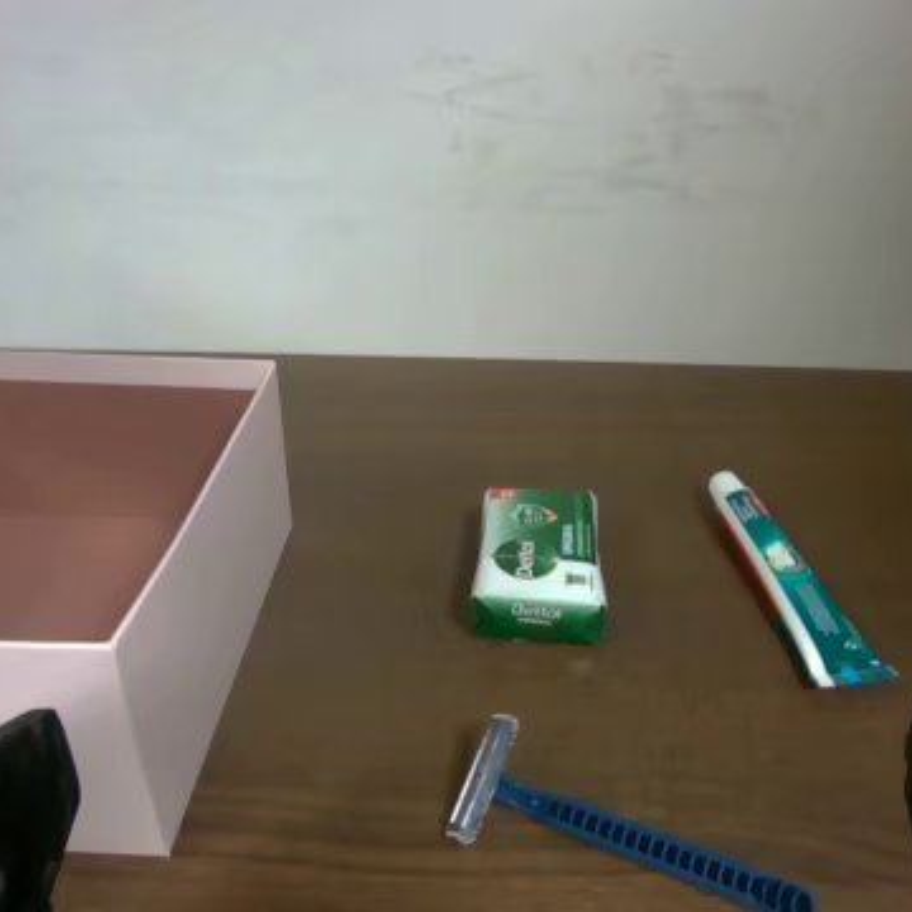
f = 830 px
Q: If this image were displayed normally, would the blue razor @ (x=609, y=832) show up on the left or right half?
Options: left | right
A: right
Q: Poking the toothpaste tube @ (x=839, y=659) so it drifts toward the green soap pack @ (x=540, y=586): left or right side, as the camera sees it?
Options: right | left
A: right
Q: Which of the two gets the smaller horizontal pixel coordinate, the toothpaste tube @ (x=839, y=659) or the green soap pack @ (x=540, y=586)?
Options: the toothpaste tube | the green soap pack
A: the green soap pack
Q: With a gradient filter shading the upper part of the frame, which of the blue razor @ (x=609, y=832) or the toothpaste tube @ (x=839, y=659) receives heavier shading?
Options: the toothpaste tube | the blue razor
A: the toothpaste tube
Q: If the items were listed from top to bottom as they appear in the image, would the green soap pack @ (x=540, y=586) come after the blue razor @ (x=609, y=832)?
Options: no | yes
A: no
